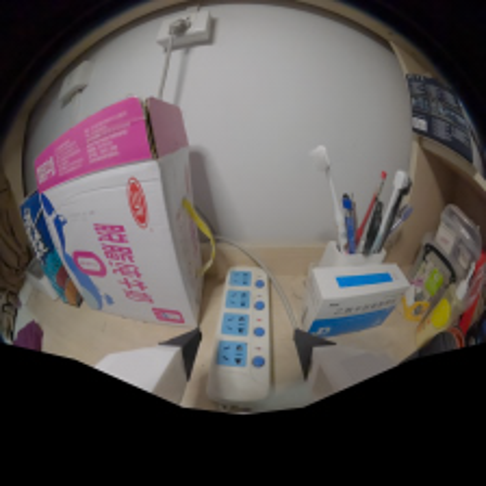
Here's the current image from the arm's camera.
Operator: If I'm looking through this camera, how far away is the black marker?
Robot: As far as I can tell, the black marker is 18.7 cm from the camera.
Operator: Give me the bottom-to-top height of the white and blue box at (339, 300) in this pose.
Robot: The white and blue box at (339, 300) rises 9.8 cm from the work surface.
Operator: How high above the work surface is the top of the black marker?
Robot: The top of the black marker is 17.2 cm above the work surface.
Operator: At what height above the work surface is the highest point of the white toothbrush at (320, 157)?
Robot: The top of the white toothbrush at (320, 157) is 22.7 cm above the work surface.
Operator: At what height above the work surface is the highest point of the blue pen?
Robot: The top of the blue pen is 17.8 cm above the work surface.
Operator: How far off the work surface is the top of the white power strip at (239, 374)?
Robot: The top of the white power strip at (239, 374) is 3.5 cm above the work surface.
